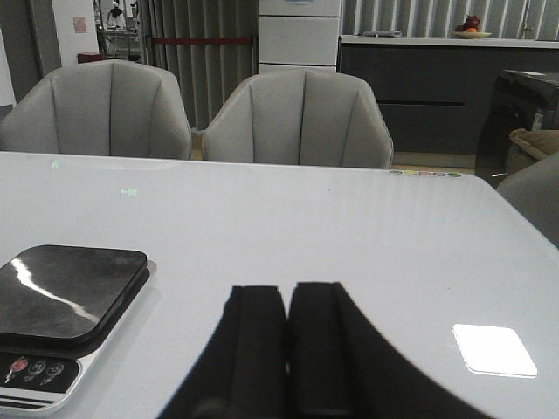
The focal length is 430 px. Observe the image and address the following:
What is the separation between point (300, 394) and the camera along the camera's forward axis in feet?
0.296

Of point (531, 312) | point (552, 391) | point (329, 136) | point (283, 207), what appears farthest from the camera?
point (329, 136)

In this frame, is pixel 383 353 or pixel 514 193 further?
pixel 514 193

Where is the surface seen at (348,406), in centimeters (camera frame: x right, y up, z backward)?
(1.4, -4.1, -8.7)

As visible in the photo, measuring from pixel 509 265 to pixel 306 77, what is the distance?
2.553 feet

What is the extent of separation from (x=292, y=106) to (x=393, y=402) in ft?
3.695

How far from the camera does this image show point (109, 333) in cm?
36.5

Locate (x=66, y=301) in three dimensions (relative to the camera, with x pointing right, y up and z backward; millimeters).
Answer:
(-186, -91, -385)

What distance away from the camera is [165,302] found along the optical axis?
44.9 centimetres

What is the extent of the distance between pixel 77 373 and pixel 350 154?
2.898 ft

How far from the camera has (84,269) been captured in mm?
434

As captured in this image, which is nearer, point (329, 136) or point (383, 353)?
point (383, 353)

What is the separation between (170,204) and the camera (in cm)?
69.2

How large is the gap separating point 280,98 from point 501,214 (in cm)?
65.6

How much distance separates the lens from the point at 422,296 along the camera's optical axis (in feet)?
1.556

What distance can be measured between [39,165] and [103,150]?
1.203 ft

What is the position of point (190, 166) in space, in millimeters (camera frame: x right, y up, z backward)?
(-176, 68, -879)

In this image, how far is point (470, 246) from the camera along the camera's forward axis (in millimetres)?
583

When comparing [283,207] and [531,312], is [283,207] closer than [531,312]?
No

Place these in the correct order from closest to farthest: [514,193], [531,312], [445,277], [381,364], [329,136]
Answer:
[381,364], [531,312], [445,277], [514,193], [329,136]

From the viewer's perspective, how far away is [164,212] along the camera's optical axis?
663 millimetres

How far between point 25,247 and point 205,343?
0.311m

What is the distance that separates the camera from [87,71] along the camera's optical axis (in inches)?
46.38
